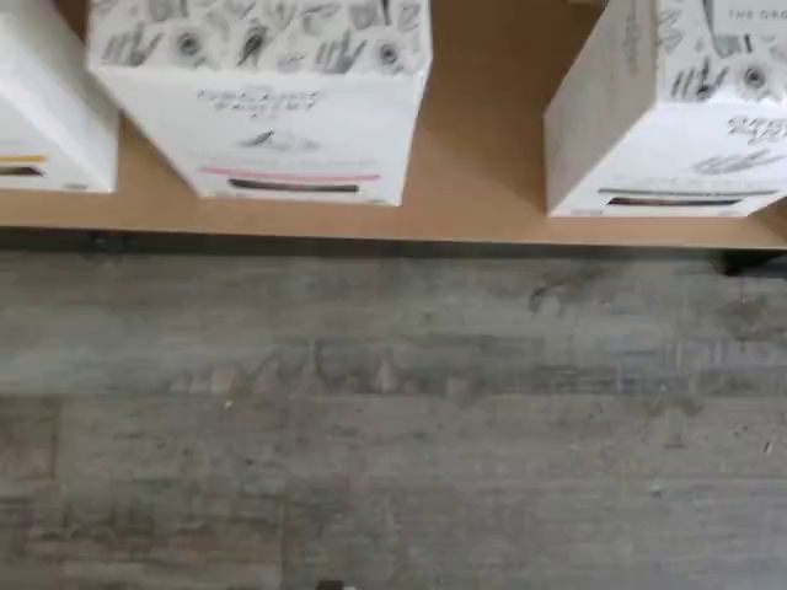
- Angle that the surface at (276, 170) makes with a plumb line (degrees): 2°
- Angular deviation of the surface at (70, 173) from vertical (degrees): 3°
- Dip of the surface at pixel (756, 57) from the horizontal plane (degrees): 4°
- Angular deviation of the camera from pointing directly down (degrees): 6°
